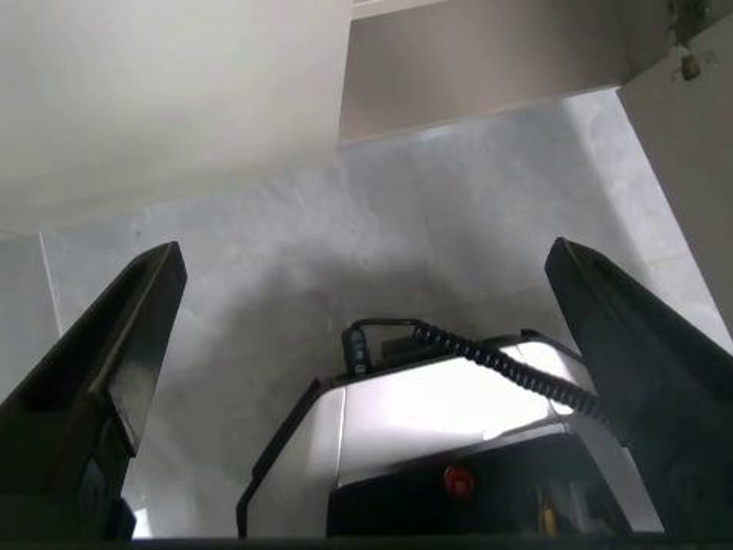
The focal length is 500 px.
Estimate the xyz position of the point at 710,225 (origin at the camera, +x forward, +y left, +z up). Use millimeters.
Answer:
(586, -390, 56)

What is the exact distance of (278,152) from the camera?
0.517 metres

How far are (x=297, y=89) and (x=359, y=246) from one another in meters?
0.356

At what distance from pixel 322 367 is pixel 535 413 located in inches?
12.70

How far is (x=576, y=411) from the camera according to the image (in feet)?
1.593

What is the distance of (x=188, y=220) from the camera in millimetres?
698

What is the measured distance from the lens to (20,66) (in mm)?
253

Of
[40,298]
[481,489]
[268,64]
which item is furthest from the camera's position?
[40,298]

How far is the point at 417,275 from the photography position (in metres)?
0.722

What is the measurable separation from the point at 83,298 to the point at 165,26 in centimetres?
54.2

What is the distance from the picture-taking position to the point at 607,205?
2.439 ft

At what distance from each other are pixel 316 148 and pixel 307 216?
181mm

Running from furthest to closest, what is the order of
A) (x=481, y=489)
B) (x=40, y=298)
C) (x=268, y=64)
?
(x=40, y=298), (x=481, y=489), (x=268, y=64)

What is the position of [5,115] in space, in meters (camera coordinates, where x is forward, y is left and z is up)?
(0.298, 0.230, 0.102)

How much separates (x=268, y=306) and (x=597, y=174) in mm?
514

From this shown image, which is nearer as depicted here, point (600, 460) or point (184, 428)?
point (600, 460)

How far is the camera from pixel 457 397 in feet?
1.568

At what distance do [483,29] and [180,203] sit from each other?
0.459 m

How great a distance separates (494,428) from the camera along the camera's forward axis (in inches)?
19.05

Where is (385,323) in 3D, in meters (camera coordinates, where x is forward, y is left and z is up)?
(0.713, -0.026, -0.068)

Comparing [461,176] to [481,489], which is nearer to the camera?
[481,489]

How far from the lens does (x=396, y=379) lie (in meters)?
0.472
